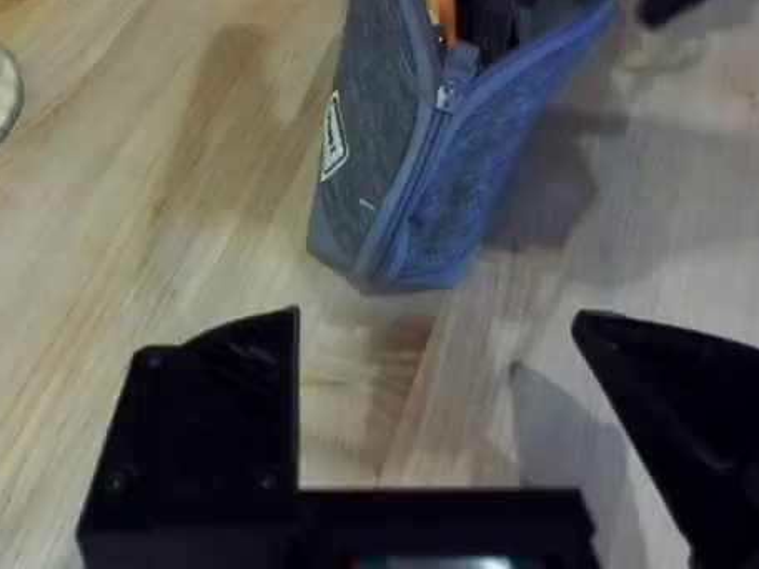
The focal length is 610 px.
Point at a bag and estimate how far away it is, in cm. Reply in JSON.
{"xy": [433, 108], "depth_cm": 22.4}
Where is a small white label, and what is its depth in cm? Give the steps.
Location: (337, 153)
Edge pixels: (334, 173), (339, 103)
Size in the image = √((339 - 334)² + (173 - 103)²) = 70 px
Real size ≈ 3.1 cm
Depth = focal length · real size / size in the image = 610 · 3.1 / 70 = 27.0 cm
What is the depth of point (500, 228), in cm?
29.9
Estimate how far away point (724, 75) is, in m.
0.342
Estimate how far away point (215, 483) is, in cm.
12.6
